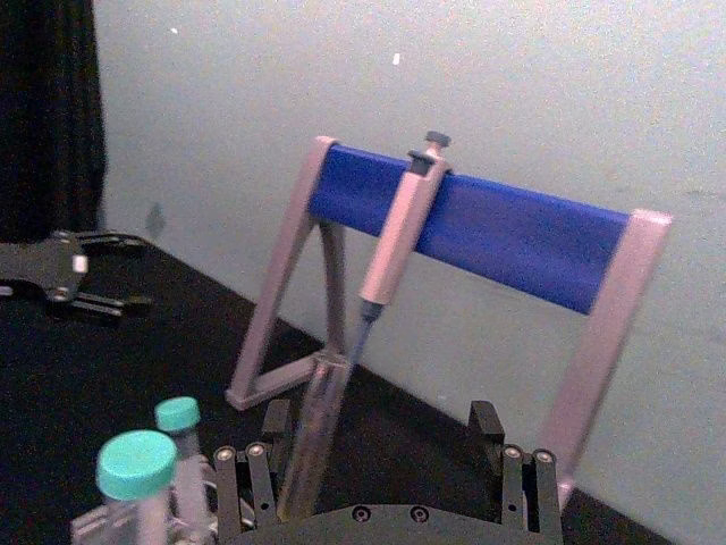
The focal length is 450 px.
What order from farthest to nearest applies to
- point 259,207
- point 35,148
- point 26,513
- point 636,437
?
point 35,148 > point 259,207 > point 636,437 > point 26,513

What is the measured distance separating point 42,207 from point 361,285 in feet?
2.469

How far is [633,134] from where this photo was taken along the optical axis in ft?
1.165

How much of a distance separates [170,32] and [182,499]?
0.708m

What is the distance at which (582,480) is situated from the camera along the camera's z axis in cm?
42.3

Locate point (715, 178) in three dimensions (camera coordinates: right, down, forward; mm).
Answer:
(264, -70, 329)

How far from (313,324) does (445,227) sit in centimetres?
32.4

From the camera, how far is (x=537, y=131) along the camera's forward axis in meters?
0.399

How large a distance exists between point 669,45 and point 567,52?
0.072 metres

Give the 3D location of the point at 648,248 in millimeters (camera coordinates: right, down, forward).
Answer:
(170, -15, 262)

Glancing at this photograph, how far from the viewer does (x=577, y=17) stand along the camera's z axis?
364 millimetres

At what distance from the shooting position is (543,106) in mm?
392

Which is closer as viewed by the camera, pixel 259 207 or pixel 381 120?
pixel 381 120

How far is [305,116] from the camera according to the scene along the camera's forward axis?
0.563 meters

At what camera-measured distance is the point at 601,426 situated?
40.6cm

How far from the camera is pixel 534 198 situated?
30.7 centimetres

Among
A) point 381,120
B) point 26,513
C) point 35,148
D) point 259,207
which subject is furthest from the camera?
point 35,148

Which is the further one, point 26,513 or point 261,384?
point 261,384

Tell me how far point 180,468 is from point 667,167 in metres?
0.403

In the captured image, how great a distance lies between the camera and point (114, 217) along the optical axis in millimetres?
927

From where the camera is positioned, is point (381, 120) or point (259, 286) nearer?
point (381, 120)

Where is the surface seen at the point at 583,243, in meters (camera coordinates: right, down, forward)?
(0.143, -0.019, 0.285)

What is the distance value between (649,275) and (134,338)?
1.711 feet
